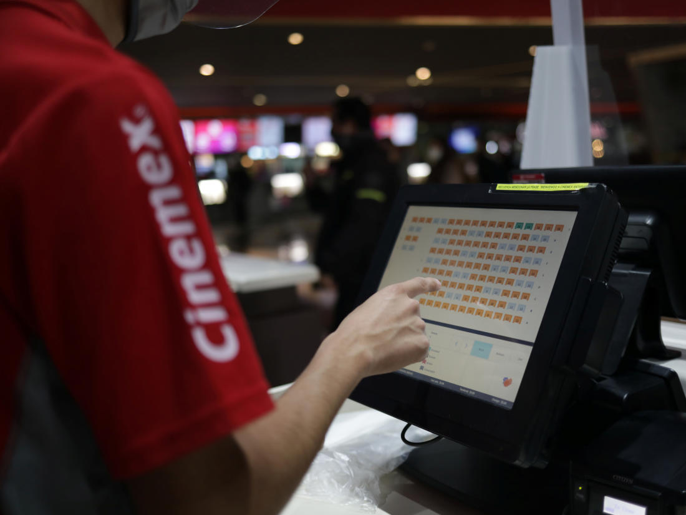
distance camera to the black monitor bezel located at (544, 354)	40.4 inches
the black monitor bezel located at (544, 354) width estimate	11.5 inches
